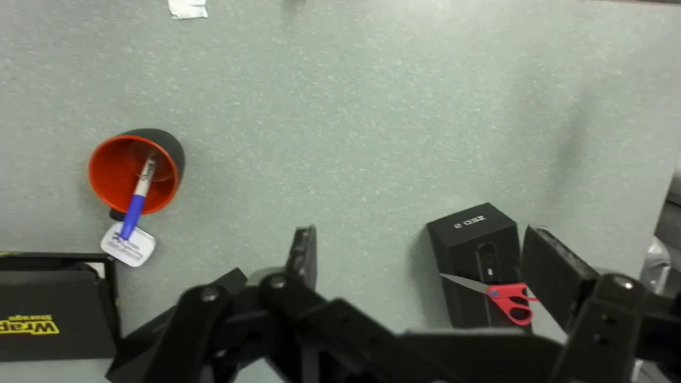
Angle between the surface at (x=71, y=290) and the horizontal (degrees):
12
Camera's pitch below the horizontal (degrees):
69
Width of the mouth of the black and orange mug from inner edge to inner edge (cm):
8.4
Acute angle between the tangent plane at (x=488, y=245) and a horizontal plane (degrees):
2
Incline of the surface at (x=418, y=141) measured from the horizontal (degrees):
0
